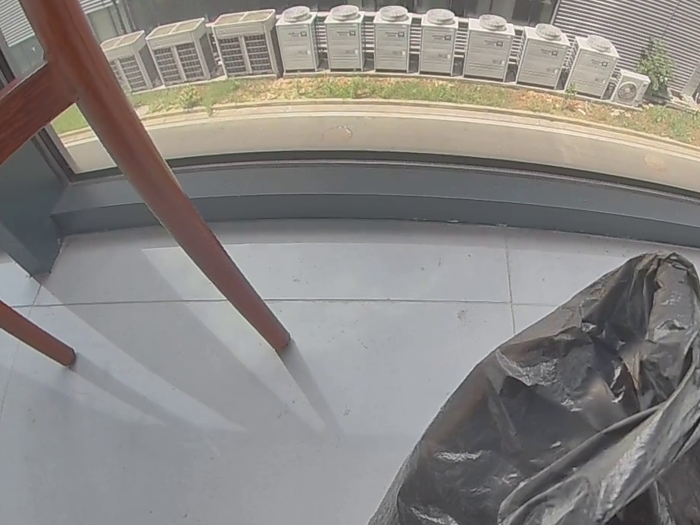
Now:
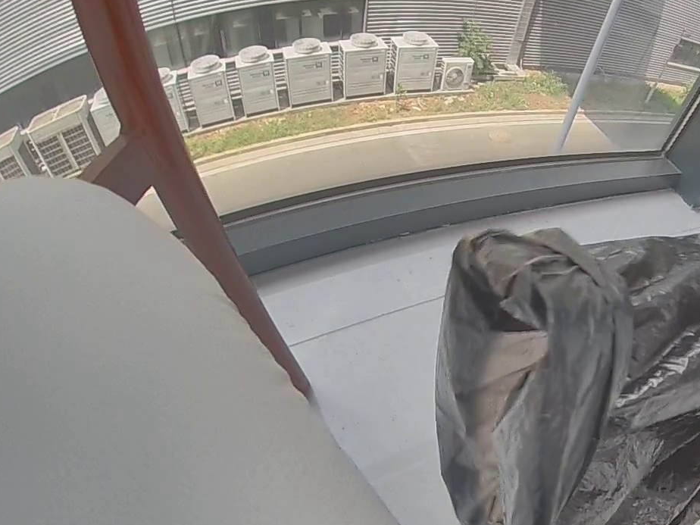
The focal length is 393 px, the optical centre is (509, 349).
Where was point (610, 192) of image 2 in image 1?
out of view
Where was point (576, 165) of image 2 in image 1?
[697, 204]
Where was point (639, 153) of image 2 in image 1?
out of view
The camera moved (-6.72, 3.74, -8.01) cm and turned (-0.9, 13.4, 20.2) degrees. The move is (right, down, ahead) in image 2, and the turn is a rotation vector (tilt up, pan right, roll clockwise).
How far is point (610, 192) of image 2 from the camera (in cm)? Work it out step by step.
Match in image 1: out of view, so can't triangulate
Depth by eye ≈ 78.8 cm
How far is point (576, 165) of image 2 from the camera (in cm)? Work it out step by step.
Match in image 1: (697, 204)
Lens distortion: too large to triangulate
Depth by eye ≈ 74.6 cm
